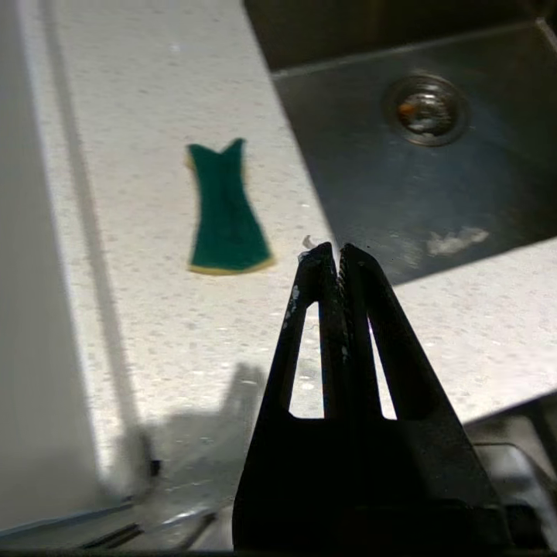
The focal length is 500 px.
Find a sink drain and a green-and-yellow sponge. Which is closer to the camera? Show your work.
Sink drain: pixel (425, 107), depth ≈ 69.6 cm
Green-and-yellow sponge: pixel (233, 252), depth ≈ 33.0 cm
Compare the depths: 33.0 < 69.6
Closer: green-and-yellow sponge
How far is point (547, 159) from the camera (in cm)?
67.1
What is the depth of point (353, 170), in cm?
65.0
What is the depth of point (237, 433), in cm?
30.7
